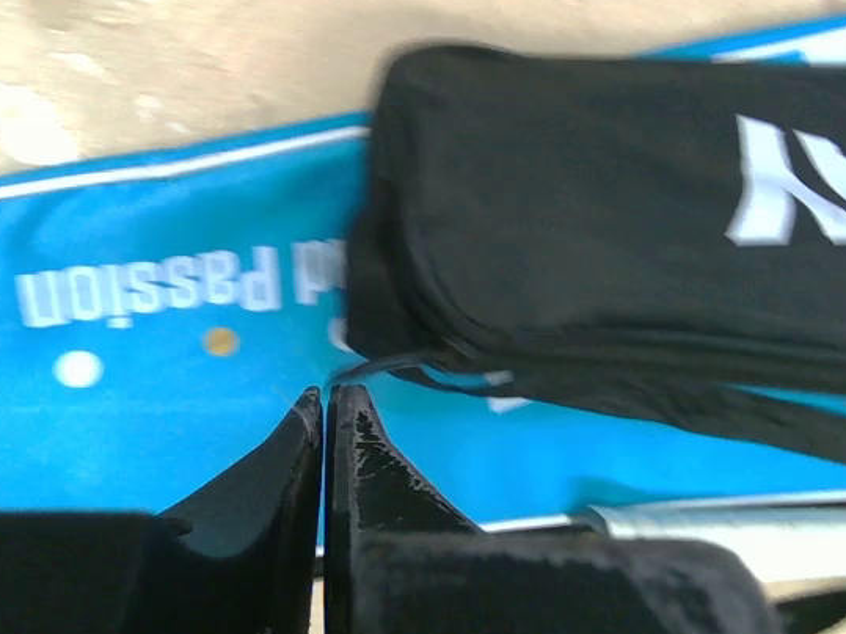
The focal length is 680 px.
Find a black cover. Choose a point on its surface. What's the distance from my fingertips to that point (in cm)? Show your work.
Where the fingertips would meet: at (340, 401), depth ≈ 14.8 cm
Black cover: at (655, 229), depth ≈ 19.4 cm
Ahead = object depth − fingertip depth = 19.4 − 14.8 = 4.6 cm
Right of the fingertips ≈ 8.8 cm
Down from the fingertips ≈ -4.2 cm
Distance = √(ahead² + right² + down²) = √(4.6² + 8.8² + (-4.2)²) = 10.8 cm
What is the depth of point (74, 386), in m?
0.185
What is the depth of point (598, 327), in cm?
18.1
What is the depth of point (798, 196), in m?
0.204
